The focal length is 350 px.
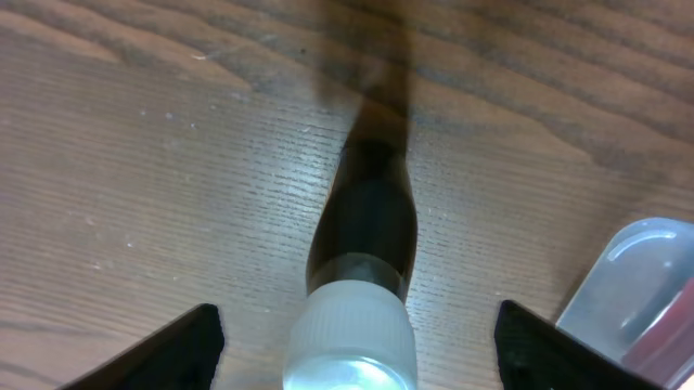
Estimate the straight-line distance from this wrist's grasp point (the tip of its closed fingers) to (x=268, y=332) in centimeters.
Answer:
14.6

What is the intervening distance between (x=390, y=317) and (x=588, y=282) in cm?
16.7

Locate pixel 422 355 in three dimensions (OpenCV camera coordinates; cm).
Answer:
(4.6, 10.2, 22.2)

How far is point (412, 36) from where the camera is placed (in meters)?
0.144

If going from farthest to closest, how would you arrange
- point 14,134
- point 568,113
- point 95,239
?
point 95,239 > point 14,134 > point 568,113

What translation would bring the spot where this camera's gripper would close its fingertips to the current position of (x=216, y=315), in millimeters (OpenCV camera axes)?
(-34, -2, -2)

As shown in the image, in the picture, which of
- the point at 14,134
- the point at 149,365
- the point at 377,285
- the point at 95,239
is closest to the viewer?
the point at 149,365

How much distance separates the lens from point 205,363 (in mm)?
85

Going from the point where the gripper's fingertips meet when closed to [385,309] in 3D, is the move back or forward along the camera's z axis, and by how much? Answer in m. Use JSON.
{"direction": "back", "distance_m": 0.018}

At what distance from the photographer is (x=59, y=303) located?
22.3cm

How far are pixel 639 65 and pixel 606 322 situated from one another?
0.141m

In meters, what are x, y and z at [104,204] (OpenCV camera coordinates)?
(-0.132, 0.005, 0.188)

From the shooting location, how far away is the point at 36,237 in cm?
20.1

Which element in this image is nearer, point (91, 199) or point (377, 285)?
point (377, 285)

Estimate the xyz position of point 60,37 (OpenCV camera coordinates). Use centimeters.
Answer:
(-12.7, -6.9, 15.3)

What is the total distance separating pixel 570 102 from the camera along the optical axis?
0.151m

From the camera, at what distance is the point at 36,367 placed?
252 millimetres

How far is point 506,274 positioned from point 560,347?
133 millimetres

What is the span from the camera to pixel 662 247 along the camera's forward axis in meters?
0.177

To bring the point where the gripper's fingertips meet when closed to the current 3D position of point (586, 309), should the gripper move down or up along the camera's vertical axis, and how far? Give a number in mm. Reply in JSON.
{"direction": "down", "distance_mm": 30}

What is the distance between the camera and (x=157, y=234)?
0.640 feet

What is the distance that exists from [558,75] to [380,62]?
75mm

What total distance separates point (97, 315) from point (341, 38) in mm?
229

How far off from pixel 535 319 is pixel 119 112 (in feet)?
0.613

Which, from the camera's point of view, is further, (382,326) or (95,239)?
(95,239)

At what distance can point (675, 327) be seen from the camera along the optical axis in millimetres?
180

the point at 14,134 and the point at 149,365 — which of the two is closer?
the point at 149,365
